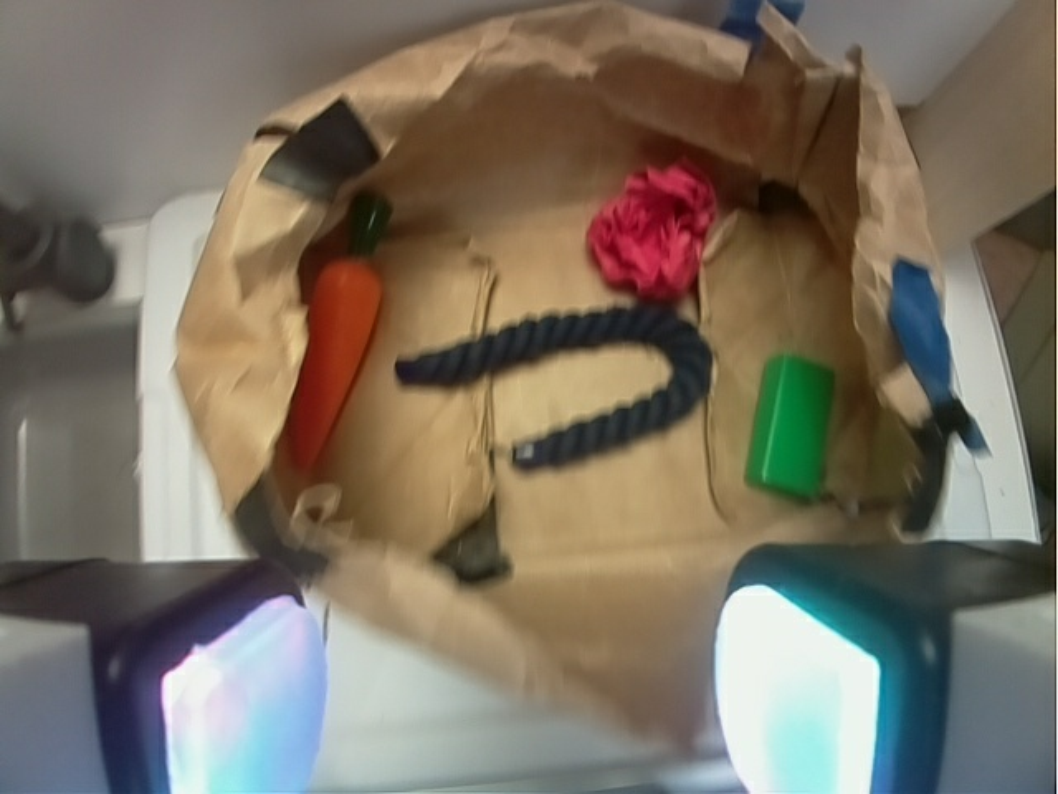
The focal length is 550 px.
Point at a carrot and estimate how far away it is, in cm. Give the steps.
Location: (336, 351)
Edges: (306, 472), (370, 193)
Size in the image = √((370 - 306)² + (472 - 193)²) = 286 px
True size ≈ 13.1 cm
Depth = focal length · true size / size in the image = 550 · 13.1 / 286 = 25.2 cm
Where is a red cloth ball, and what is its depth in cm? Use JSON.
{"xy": [653, 229], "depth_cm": 23.9}
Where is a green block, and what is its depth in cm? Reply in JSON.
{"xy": [791, 425], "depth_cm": 24.1}
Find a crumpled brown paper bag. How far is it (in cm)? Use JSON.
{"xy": [546, 100], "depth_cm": 22.9}
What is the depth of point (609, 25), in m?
0.19
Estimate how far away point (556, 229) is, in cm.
27.1
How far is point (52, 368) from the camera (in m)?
0.31
